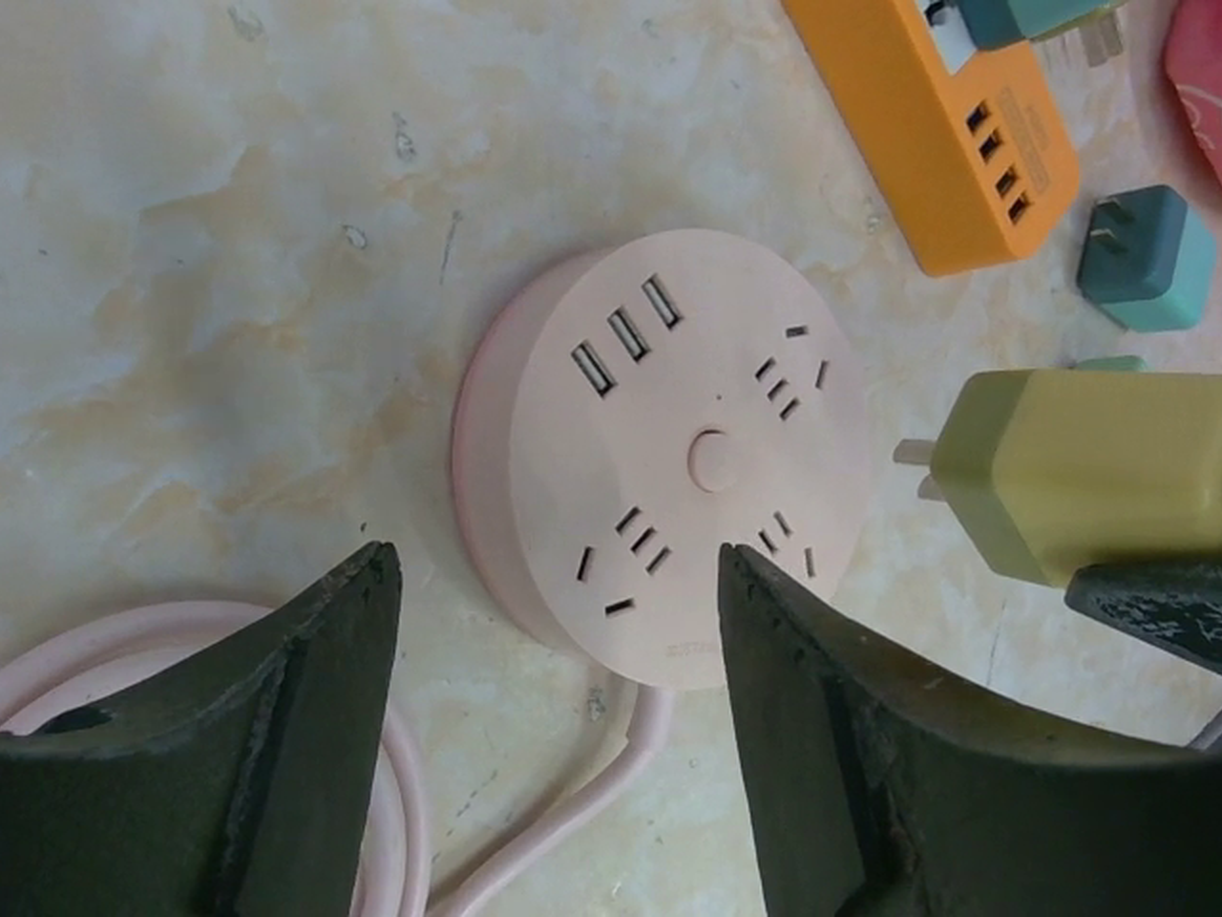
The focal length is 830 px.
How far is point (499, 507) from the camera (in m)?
0.173
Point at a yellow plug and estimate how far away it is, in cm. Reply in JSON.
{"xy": [1098, 467], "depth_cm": 12.9}
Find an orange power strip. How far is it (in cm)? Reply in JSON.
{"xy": [946, 106], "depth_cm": 22.9}
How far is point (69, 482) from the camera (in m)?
0.154
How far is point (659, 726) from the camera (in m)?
0.204
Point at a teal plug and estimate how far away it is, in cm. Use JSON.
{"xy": [1148, 262], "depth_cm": 29.7}
